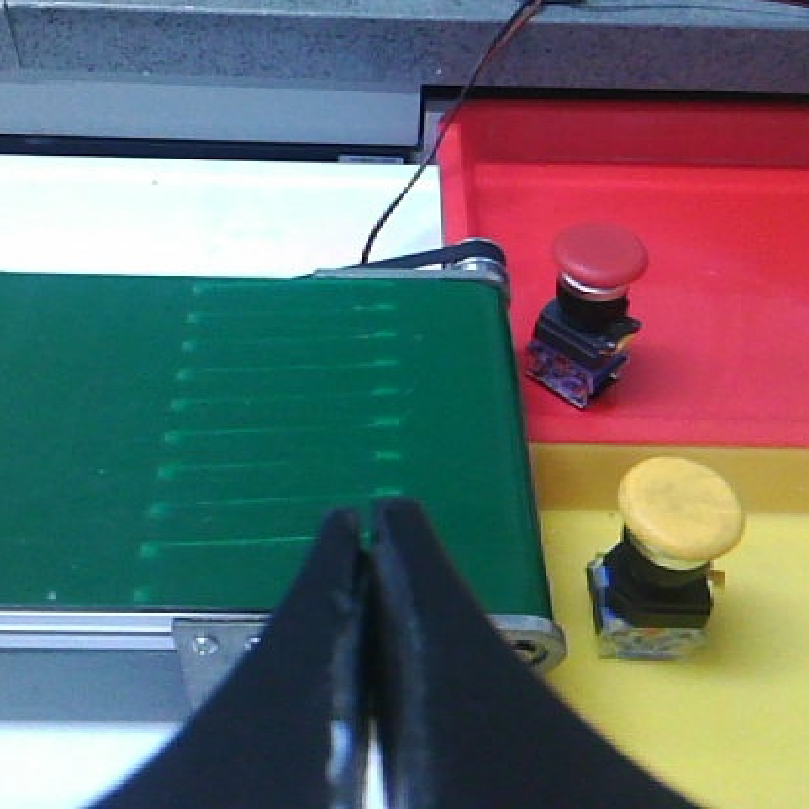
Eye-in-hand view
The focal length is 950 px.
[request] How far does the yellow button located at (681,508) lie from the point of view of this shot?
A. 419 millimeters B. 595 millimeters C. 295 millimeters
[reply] C
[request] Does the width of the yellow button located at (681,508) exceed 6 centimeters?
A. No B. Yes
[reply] A
